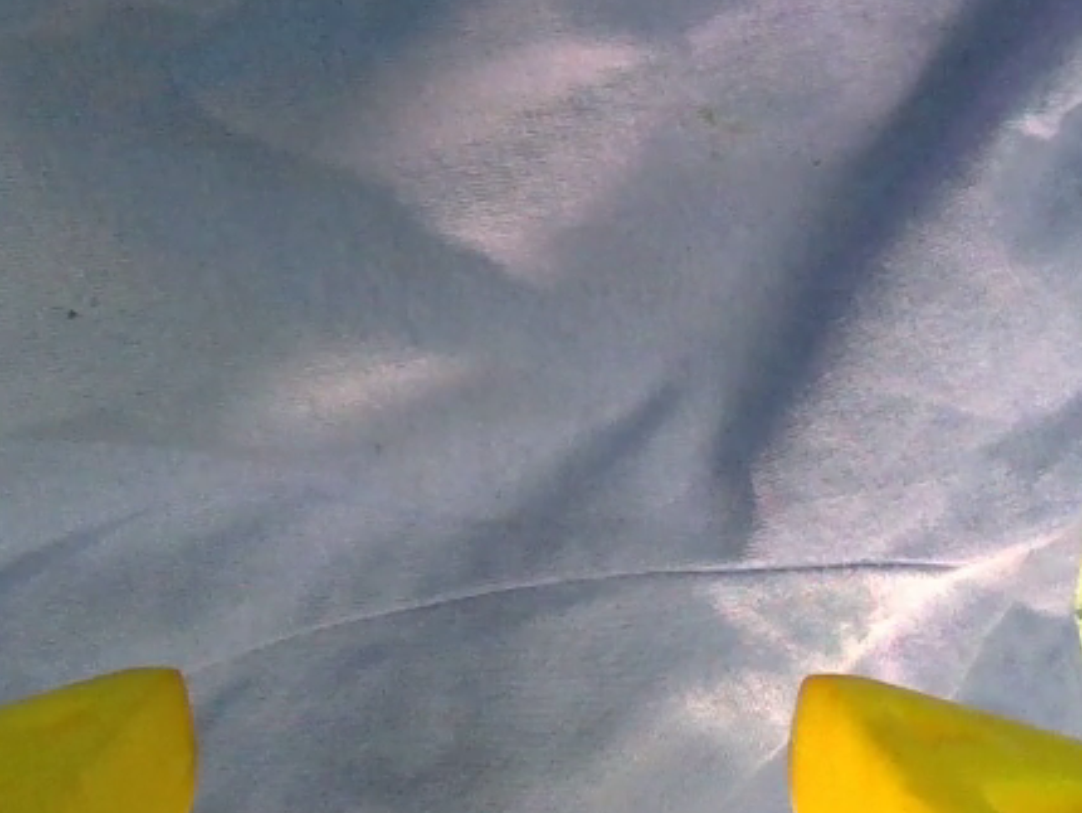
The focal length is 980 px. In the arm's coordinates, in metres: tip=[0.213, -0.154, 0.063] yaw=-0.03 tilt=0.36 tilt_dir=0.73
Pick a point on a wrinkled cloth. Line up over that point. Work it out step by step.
Wrinkled cloth: pixel (507, 268)
Where the gripper would land: (393, 519)
Error right in the image ~ 0.017 m
Error up in the image ~ 0.037 m
Image right, in the arm's axes = (cos(yaw), sin(yaw)) = (cos(-0.03), sin(-0.03)) = (1.000, -0.030)
Image up, in the arm's axes = (-sin(yaw), cos(yaw)) = (0.030, 1.000)
Move = error right * image right + error up * image up = 0.017 * (1.000, -0.030) + 0.037 * (0.030, 1.000) = (0.018, 0.036) m
Target = tip + move = (0.213, -0.154) + (0.018, 0.036) = (0.231, -0.118) m
Length of the move = sqrt(0.018**2 + 0.036**2) = 0.040 m
Lined up to begin with (within 0.02 m)? 0.040 >= 0.02, so no
